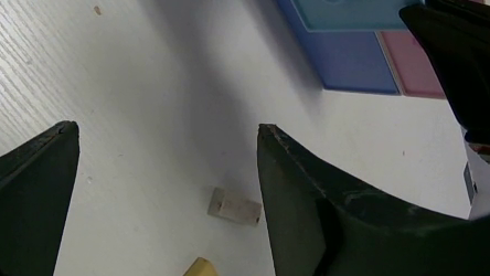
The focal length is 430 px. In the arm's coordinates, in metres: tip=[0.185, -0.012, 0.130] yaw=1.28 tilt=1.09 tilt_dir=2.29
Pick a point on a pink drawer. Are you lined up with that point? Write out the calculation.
Pink drawer: at (414, 74)
Where the gripper would land if lowered straight down: (13, 108)
Gap right in the picture ≈ 0.293 m
Gap up in the picture ≈ 0.017 m
Picture right, in the arm's axes = (cos(yaw), sin(yaw)) = (cos(1.28), sin(1.28)) = (0.287, 0.958)
Picture up, in the arm's axes = (-sin(yaw), cos(yaw)) = (-0.958, 0.287)
Move = gap right · picture right + gap up · picture up = 0.293 · (0.287, 0.958) + 0.017 · (-0.958, 0.287) = (0.068, 0.286) m
Target = tip + move = (0.185, -0.012) + (0.068, 0.286) = (0.253, 0.274) m
Distance to move = √(0.068² + 0.286²) = 0.294 m
Lined up (within 0.02 m)? 0.294 ≥ 0.02, so no
